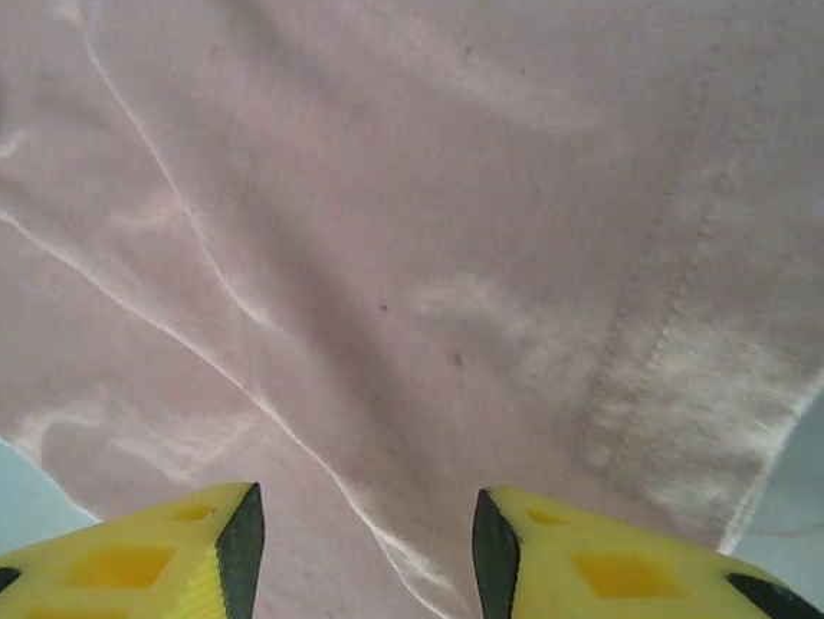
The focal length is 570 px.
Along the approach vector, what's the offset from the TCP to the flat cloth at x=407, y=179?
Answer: 5.6 cm.
